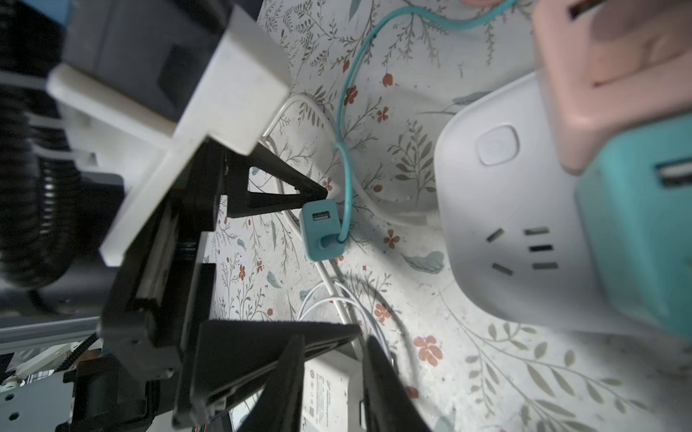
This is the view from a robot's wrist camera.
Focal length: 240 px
Operator: In standard image coordinates, where y grows downward, which of the white power strip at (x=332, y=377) or the teal adapter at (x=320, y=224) has the larger y value?
Robot: the white power strip
Operator: If the photo were rotated 90 degrees clockwise, which would be further right: the teal adapter or the white power strip?
Robot: the teal adapter
